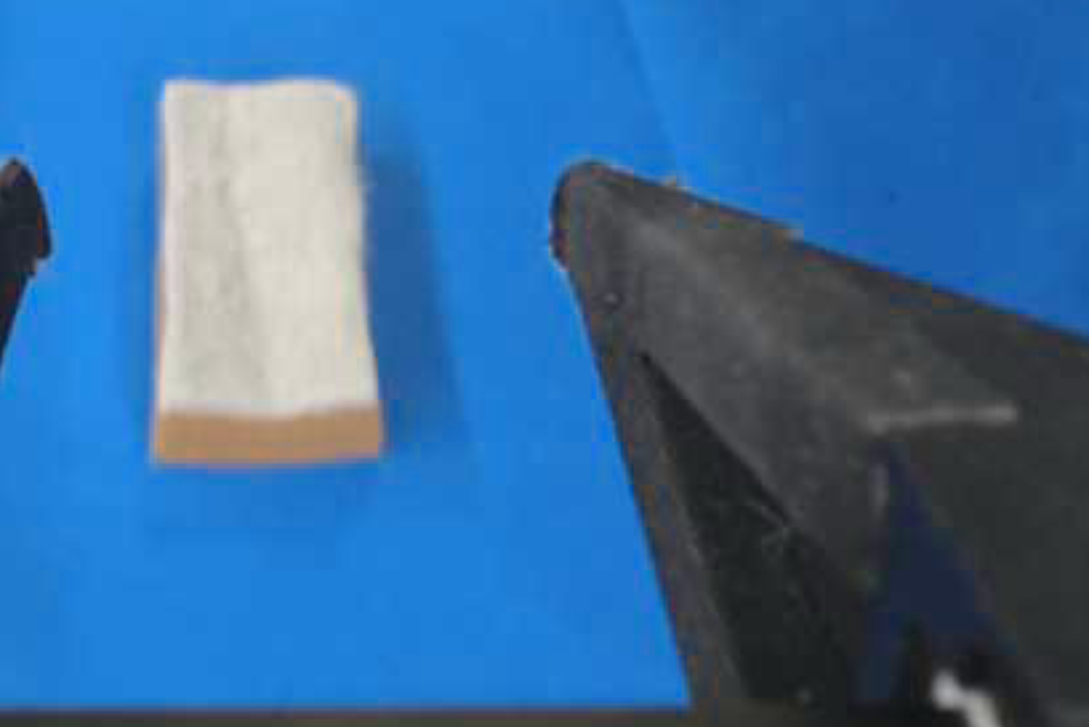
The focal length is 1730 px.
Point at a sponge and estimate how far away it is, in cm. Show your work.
Pixel: (262, 270)
Endpoints: (155, 272), (368, 272)
Apparent size = 368 - 155 = 213 px
Physical size: about 5.5 cm
Depth = focal length * physical size / apparent size = 1730 * 5.5 / 213 = 44.7 cm
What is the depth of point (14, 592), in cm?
41.7
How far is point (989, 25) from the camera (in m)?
0.55
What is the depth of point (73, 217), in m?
0.49
